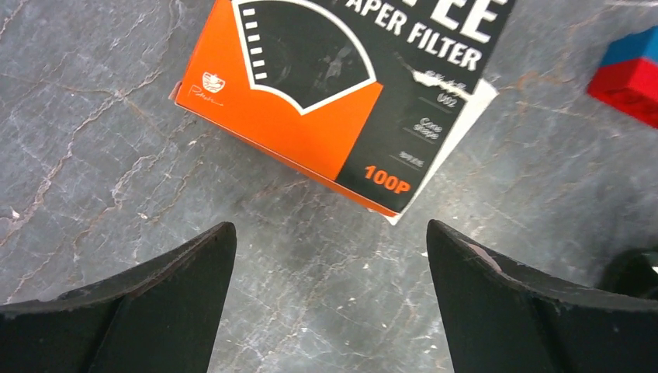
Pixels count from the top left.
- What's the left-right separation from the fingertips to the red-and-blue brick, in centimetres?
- Right by 18.5 cm.
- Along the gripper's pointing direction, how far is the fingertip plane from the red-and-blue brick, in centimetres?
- About 10.2 cm.
